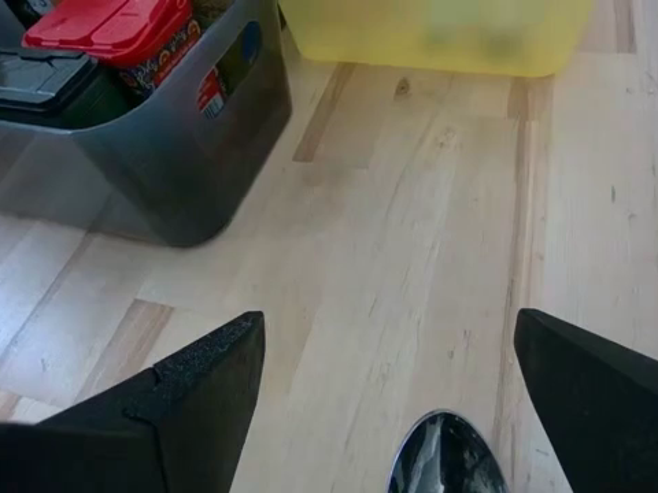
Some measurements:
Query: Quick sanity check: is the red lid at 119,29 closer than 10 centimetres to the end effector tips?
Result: No
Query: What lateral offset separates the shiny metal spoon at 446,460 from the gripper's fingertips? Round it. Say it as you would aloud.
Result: Right: two centimetres
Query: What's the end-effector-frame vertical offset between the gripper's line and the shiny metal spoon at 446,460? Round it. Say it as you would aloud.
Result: Down: five centimetres
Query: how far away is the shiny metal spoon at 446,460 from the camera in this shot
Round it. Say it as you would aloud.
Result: Thirteen centimetres
